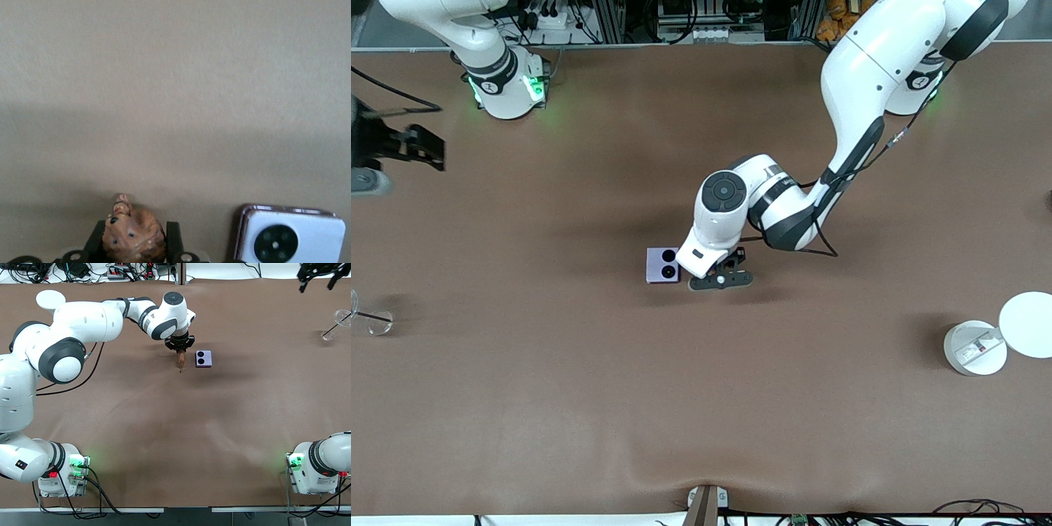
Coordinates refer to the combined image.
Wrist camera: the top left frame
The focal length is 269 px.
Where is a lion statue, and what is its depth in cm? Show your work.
Location: (132, 241)
Edge pixels: (105, 254), (166, 251)
Size in the image = √((166 - 105)² + (254 - 251)²) = 61 px
Actual size ≈ 2.9 cm
Depth = focal length · actual size / size in the image = 269 · 2.9 / 61 = 12.8 cm
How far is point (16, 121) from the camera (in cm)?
17.6
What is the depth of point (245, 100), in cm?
18.3
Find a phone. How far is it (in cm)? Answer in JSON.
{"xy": [291, 253], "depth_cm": 18.3}
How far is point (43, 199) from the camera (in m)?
0.18
